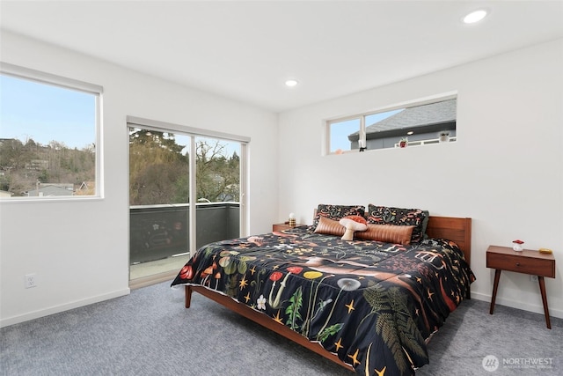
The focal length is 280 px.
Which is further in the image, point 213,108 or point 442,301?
point 213,108

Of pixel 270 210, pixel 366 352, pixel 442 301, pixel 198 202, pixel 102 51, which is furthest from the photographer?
pixel 270 210

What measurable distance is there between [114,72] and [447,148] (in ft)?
12.3

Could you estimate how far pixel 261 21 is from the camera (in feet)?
7.29

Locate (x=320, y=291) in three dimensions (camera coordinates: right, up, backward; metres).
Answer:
(0.25, -0.65, -1.73)

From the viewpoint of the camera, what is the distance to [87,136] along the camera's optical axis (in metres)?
2.91

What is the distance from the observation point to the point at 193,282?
8.44 ft

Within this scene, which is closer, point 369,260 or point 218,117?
point 369,260

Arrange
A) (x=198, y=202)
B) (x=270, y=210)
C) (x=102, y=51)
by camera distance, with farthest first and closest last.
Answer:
(x=270, y=210), (x=198, y=202), (x=102, y=51)

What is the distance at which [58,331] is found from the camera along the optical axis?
7.46 ft

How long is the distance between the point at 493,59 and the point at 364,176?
5.96 ft

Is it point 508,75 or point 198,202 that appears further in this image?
point 198,202

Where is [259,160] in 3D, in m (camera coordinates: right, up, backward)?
(-0.36, 0.45, -4.59)

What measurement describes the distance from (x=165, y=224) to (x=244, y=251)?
1613 mm

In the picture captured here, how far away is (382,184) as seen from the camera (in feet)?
11.8

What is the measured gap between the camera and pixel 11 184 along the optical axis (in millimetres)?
2473

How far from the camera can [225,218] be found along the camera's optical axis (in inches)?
171

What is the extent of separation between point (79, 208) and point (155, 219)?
87cm

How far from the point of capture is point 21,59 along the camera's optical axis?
2.44 m

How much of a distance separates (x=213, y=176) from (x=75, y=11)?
7.76ft

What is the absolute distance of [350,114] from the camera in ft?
13.0

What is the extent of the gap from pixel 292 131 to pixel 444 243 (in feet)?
9.24

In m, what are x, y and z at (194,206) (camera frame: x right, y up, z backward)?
(-1.18, -0.25, -3.77)
